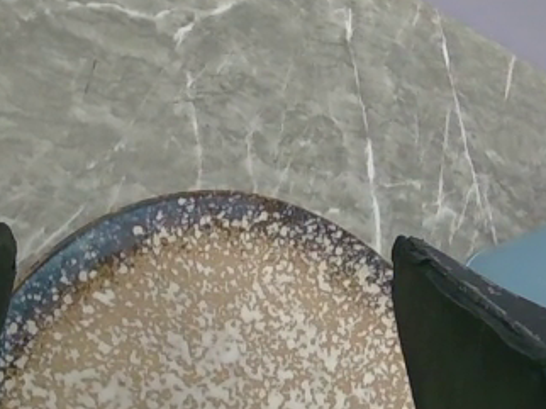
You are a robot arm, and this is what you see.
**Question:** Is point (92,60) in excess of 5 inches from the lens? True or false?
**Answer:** True.

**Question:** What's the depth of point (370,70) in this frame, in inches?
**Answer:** 18.4 inches.

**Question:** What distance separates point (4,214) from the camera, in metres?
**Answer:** 0.282 metres.

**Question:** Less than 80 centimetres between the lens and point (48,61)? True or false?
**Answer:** True.

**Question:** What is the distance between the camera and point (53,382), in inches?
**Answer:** 10.2 inches.

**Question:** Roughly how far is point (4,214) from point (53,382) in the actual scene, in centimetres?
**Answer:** 7.6 centimetres.

